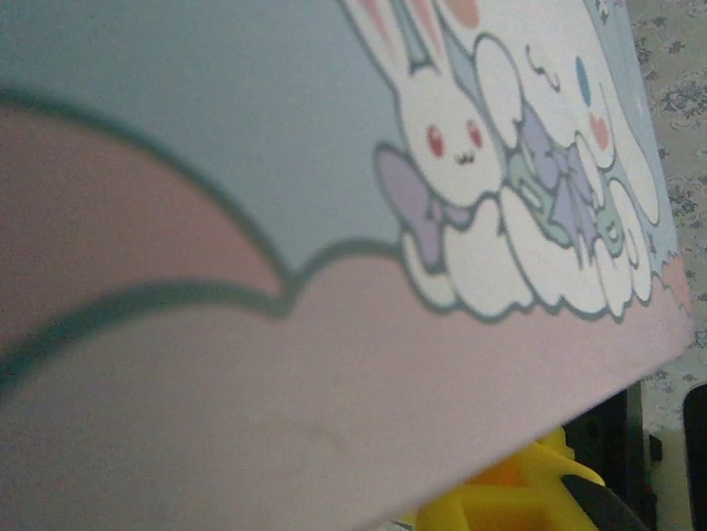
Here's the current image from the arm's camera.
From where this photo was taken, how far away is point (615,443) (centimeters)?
I'd say 13.6 cm.
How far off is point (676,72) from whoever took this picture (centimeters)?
Depth: 48.2 cm.
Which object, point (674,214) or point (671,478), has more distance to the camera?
Point (674,214), by depth.
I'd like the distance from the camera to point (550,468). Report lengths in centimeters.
6.3 cm or so.
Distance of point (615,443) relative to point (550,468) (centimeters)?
Roughly 9.5 cm in a straight line.
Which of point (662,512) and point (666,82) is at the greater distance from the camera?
Point (666,82) sits farther back.
